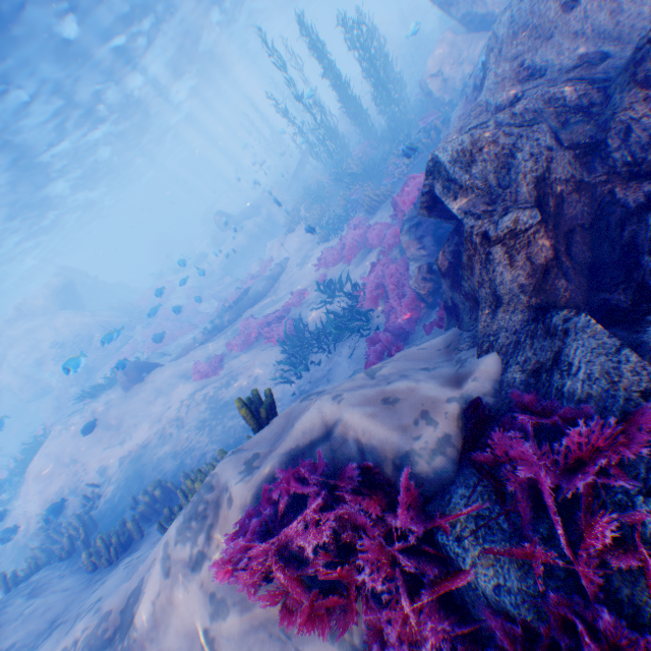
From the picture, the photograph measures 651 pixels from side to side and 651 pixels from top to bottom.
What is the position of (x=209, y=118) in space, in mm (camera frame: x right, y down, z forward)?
(-20787, -36944, 58094)

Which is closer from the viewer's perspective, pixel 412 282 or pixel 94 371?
pixel 412 282

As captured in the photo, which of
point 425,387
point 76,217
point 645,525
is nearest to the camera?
point 645,525

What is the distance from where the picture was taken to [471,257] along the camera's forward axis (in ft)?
13.2

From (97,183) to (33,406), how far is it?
892 inches

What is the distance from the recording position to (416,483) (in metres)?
2.91

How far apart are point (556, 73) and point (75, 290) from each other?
3639 cm

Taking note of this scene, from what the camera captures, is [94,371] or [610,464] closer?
[610,464]

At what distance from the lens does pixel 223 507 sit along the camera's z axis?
359 centimetres

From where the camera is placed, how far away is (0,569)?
12.0 m

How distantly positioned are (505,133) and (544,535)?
4.36 metres

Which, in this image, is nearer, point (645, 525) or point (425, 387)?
point (645, 525)

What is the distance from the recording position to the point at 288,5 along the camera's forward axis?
125 ft

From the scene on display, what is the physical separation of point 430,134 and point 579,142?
10933 millimetres

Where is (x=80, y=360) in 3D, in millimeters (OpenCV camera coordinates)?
(-6799, 975, 9047)

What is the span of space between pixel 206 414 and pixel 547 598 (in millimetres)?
11010

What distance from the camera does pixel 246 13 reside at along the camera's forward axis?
28.5 meters

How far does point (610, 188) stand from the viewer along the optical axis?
3594 millimetres

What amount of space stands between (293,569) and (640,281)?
13.3 feet

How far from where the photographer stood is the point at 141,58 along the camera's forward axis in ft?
64.5

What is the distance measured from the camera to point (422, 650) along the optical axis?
2.31m

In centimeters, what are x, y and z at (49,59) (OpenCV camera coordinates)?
(-1131, -1090, 1334)

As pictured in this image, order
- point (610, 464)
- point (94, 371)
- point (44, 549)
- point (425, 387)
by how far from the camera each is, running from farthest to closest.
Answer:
point (94, 371) → point (44, 549) → point (425, 387) → point (610, 464)
